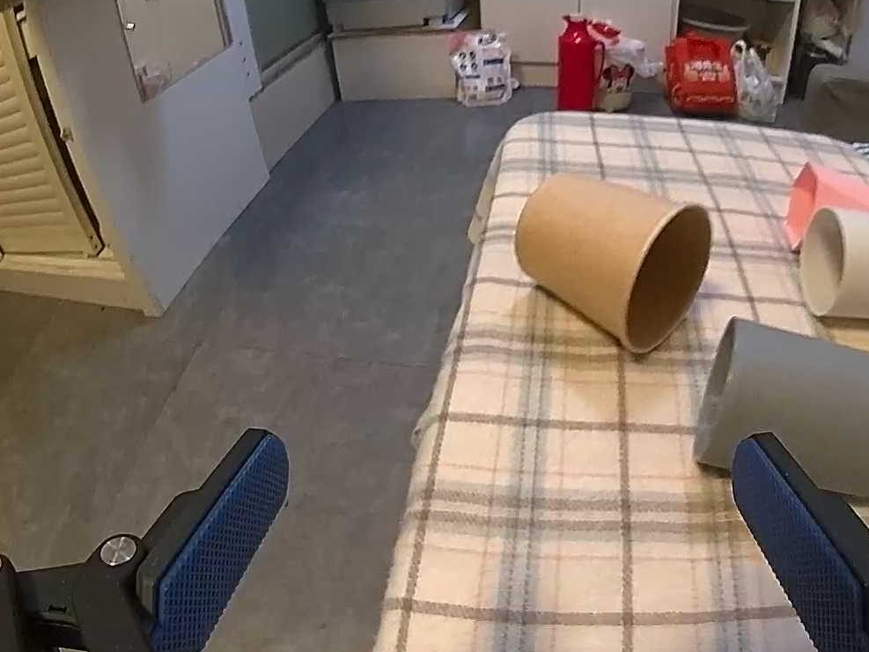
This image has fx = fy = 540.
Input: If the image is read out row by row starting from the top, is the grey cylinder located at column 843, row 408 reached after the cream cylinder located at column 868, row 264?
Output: Yes
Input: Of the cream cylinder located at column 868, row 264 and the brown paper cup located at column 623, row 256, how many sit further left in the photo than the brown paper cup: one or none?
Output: None
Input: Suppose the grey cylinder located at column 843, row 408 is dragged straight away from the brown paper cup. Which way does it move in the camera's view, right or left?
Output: Right
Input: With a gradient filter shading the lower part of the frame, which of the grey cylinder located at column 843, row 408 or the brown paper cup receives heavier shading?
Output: The grey cylinder
